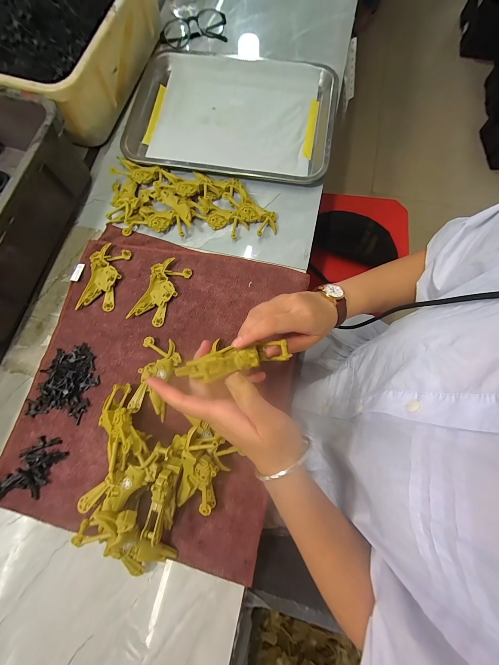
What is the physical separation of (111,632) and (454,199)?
195.6cm

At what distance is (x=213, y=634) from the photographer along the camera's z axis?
27.0cm

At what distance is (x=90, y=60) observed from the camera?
351mm

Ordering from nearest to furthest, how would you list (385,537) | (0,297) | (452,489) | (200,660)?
(452,489), (385,537), (200,660), (0,297)

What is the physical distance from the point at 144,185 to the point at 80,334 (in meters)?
0.27

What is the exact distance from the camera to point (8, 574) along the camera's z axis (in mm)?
285

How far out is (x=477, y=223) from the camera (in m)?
0.26

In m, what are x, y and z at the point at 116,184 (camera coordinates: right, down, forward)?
(-0.220, -0.246, 0.405)

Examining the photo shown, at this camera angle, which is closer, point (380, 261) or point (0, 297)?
point (0, 297)

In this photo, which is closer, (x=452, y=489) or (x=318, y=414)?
(x=452, y=489)

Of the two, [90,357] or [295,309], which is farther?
[90,357]

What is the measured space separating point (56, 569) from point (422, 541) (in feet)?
1.27

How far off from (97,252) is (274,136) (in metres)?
0.36

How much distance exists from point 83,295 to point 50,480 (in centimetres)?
24.1

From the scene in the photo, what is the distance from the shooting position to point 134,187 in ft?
1.30

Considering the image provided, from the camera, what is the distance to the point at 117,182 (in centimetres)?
41.4

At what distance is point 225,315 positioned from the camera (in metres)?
0.35

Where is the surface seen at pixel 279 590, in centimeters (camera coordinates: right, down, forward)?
(4.5, 38.2, 36.1)

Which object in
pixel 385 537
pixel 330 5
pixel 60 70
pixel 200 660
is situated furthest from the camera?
pixel 330 5

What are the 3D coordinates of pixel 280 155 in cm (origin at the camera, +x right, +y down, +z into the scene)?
(5.4, -30.7, 42.2)

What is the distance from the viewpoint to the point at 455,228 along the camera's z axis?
0.898ft

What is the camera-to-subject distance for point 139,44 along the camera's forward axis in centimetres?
43.8

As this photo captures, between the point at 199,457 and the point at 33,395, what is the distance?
242 mm
